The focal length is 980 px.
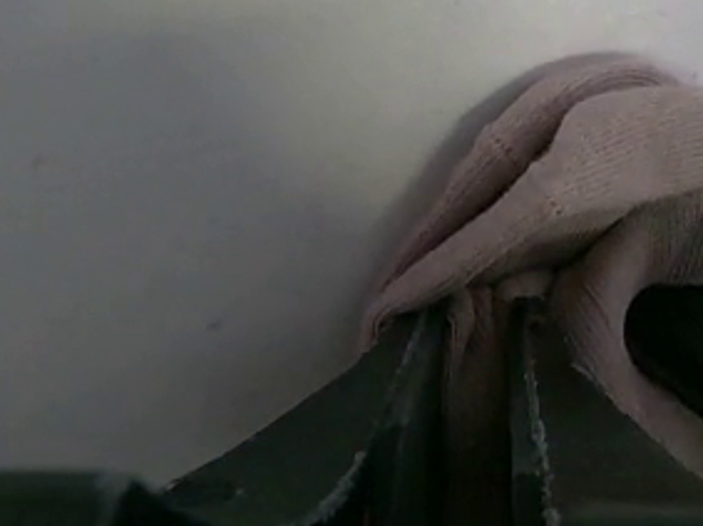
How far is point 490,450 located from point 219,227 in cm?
5.2

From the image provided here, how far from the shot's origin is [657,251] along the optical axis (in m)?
0.155

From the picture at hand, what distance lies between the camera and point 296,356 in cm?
14.5

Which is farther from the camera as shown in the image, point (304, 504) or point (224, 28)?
point (224, 28)

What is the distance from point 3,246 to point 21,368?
16mm

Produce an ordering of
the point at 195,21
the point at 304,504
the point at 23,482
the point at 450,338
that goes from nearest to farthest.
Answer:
the point at 23,482
the point at 304,504
the point at 195,21
the point at 450,338

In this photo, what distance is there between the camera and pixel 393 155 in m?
0.137

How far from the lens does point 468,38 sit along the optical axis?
5.26 inches

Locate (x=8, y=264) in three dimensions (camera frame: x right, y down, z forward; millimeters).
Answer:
(-36, 0, 111)

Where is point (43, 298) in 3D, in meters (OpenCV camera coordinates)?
(-0.034, 0.004, 0.116)

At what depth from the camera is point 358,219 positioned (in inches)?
5.47

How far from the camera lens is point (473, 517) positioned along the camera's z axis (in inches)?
5.61

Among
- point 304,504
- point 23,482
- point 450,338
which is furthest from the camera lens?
point 450,338

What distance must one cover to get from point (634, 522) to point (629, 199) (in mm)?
116

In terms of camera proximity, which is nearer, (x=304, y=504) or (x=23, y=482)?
(x=23, y=482)

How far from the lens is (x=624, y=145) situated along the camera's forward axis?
14.1 cm

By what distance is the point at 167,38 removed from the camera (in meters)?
0.109

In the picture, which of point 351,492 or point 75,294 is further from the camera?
point 75,294

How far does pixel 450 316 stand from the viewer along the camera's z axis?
0.138 meters

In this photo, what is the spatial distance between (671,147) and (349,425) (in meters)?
0.077

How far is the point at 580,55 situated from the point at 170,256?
71mm

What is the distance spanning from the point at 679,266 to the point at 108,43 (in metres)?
0.099

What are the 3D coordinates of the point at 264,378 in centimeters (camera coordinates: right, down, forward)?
(-1.2, 1.6, 14.4)
